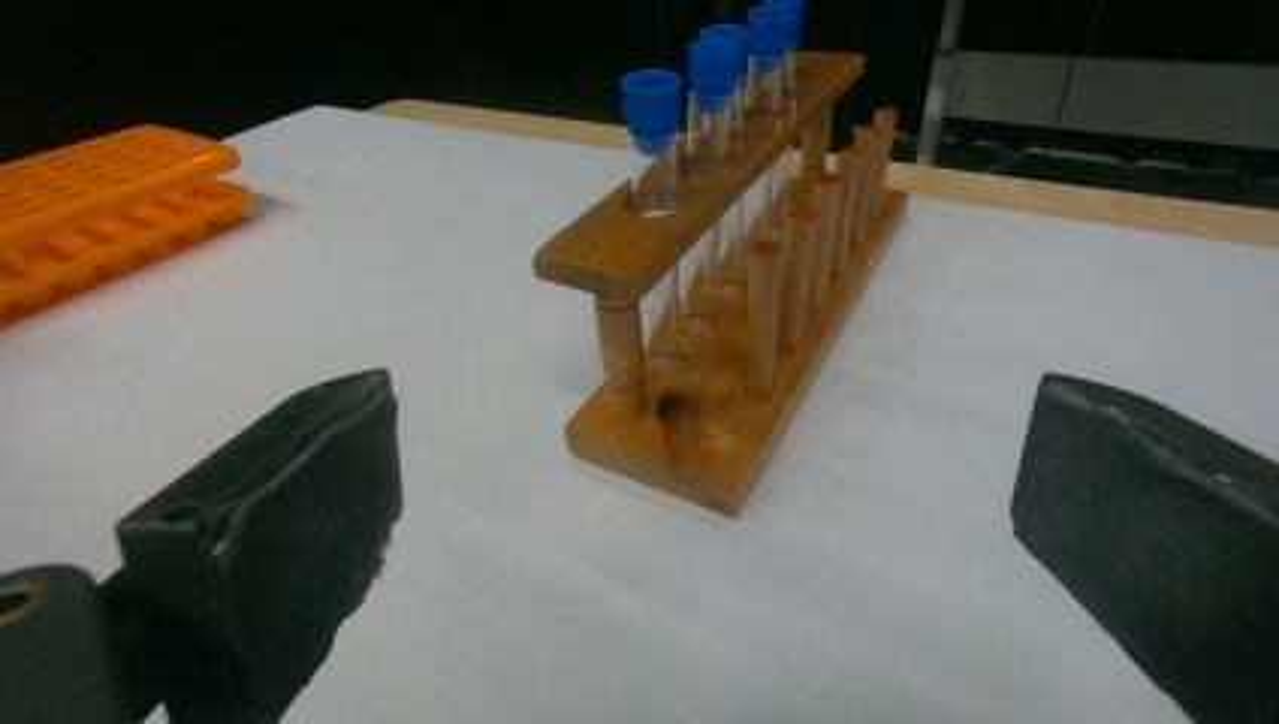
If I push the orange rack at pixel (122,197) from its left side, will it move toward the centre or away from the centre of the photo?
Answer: toward the centre
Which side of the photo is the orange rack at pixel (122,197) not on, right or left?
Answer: right
